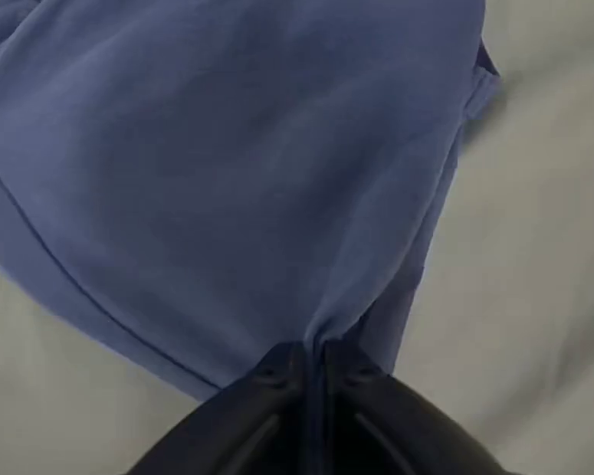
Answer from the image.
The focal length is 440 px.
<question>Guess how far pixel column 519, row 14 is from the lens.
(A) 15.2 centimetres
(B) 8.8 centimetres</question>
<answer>A</answer>
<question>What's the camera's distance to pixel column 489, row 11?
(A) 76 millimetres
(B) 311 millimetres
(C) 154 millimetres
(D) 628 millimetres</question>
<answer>C</answer>
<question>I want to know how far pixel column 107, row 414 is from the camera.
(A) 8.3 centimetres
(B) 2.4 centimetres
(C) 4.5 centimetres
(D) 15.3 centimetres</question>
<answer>D</answer>
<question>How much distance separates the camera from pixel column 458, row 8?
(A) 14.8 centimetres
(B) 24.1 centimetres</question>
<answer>A</answer>
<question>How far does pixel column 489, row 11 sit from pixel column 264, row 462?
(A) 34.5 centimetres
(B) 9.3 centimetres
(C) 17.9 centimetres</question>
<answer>C</answer>
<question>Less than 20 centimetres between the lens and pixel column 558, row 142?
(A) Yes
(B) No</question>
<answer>A</answer>
